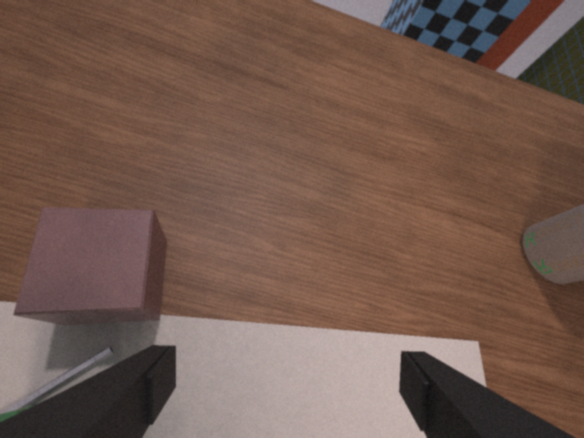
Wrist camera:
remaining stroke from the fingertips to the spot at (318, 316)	0.148 m
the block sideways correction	0.110 m to the left
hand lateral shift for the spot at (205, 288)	0.066 m to the left
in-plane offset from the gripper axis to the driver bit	0.145 m to the left; 0.059 m down
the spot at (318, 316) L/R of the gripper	Right
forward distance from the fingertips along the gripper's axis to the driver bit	0.088 m
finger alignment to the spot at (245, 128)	0.045 m to the left; 0.126 m up
